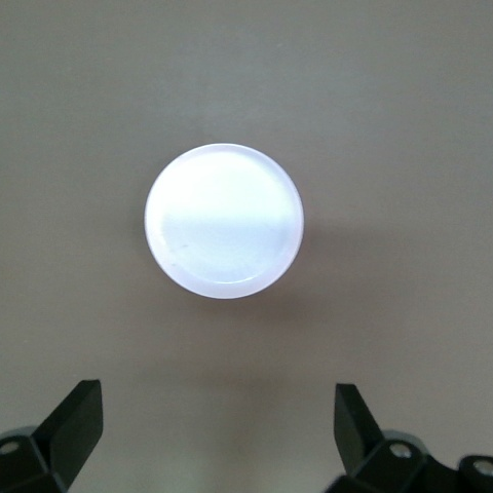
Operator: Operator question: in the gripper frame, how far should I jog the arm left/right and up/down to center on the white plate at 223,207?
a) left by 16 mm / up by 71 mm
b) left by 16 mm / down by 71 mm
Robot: a
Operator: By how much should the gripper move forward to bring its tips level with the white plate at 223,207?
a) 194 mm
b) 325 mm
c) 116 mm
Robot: b
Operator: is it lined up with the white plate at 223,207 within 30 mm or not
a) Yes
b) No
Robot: b
